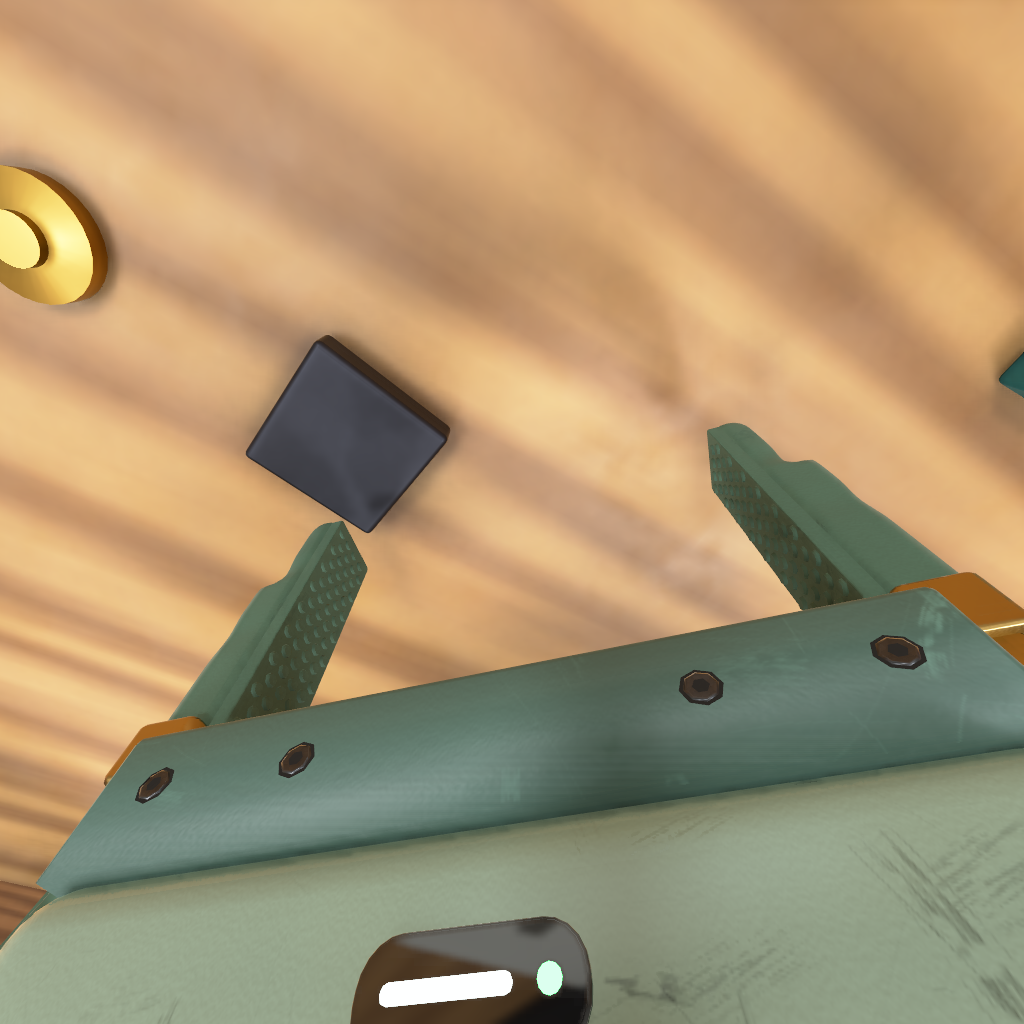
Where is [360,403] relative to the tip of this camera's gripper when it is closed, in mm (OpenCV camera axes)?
(-51, -31, 3)

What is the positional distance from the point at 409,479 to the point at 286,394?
0.046 meters

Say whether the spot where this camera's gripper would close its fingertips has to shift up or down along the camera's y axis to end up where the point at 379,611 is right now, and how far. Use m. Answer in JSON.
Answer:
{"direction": "down", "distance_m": 0.045}

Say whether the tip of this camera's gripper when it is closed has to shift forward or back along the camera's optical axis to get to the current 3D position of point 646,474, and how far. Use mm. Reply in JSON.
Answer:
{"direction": "forward", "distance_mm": 28}

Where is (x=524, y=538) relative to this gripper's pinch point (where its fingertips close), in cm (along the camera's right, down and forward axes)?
(0.1, 1.3, 4.2)

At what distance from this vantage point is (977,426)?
0.171 meters

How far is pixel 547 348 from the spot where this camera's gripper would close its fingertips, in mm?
51

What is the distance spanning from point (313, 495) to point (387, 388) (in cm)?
4.7

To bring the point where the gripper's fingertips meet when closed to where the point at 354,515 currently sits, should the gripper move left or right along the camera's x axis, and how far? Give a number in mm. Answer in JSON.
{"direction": "left", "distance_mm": 59}

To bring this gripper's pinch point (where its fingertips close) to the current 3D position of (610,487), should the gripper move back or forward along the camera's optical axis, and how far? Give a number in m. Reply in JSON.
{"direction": "forward", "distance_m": 0.031}

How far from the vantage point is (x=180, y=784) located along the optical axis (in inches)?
2.55

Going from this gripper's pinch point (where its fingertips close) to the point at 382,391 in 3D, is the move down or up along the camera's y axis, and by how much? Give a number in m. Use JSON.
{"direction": "up", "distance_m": 0.035}

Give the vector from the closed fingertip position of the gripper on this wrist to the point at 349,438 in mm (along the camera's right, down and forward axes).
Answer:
(-56, -21, 8)

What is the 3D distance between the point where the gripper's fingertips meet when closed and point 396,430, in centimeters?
4.8

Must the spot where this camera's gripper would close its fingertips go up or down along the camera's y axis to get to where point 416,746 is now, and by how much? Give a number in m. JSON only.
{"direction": "down", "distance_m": 0.030}

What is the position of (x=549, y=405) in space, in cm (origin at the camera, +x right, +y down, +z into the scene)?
(1.3, -3.6, 16.8)

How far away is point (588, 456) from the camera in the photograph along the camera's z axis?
0.177m

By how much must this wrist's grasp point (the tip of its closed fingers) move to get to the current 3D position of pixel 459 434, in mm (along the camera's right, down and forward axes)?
(-22, -25, 20)

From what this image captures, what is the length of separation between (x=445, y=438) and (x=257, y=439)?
0.061 meters

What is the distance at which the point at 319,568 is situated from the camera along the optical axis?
0.136 meters
